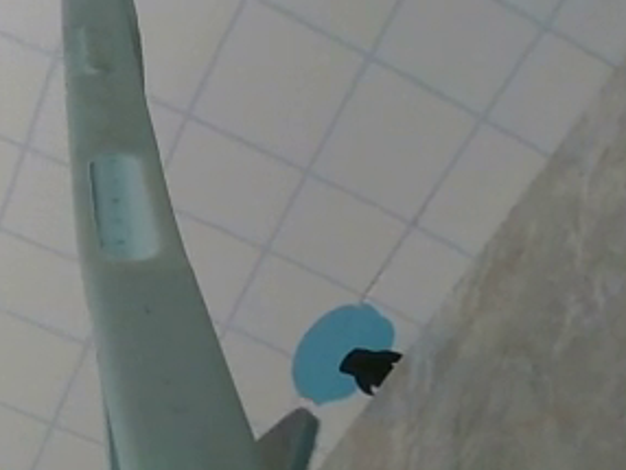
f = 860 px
Measured from the camera, the surface at x=522, y=346 is 444 mm away.
The camera's distance to the surface at x=3, y=278 comes out to 557 mm.
The estimated depth of the surface at x=261, y=116 from the camera is 510 mm.
The straight-line distance between the surface at x=3, y=278 and the surface at x=244, y=5 is 243 mm.
